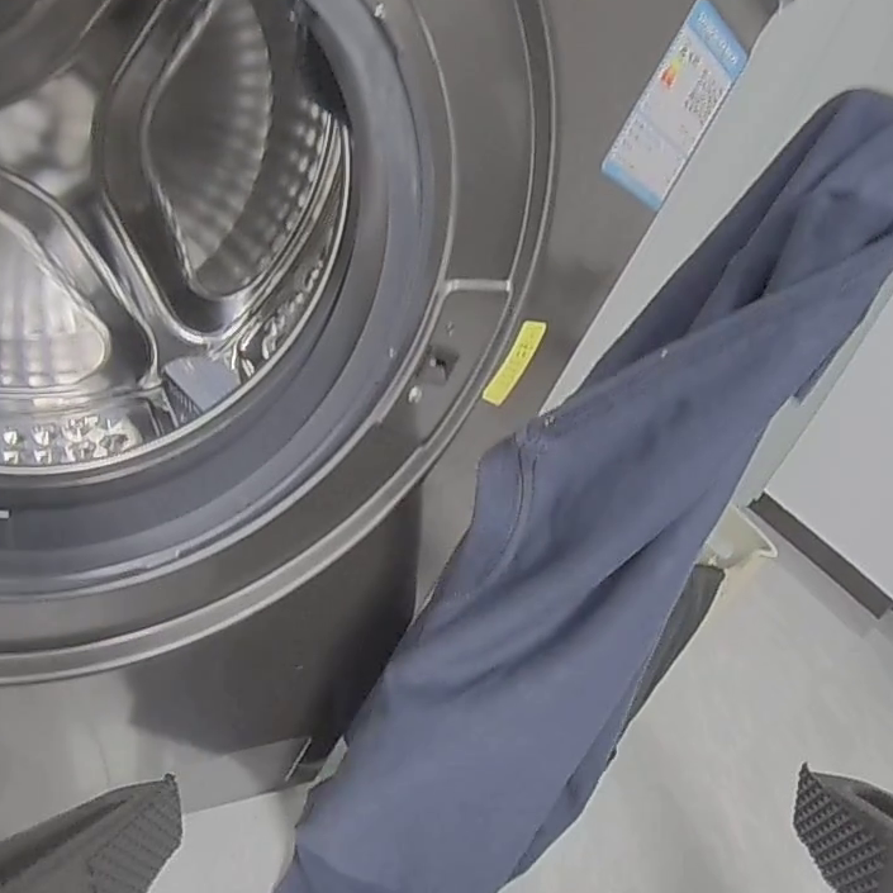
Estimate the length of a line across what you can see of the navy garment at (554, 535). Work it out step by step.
True size ≈ 10.2 cm
Opposite edges: (477, 489), (673, 605)
Apparent size = √((673 − 477)² + (605 − 489)²) = 228 px
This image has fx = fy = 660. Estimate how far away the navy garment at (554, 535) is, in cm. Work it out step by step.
Distance from the camera = focal length × true size / apparent size = 660 × 10.2 / 228 = 29.5 cm
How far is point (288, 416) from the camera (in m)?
0.35
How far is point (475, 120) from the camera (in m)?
0.28
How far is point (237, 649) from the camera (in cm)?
40.0
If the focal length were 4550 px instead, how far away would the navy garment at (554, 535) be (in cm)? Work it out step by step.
Distance from the camera = focal length × true size / apparent size = 4550 × 10.2 / 228 = 203.6 cm
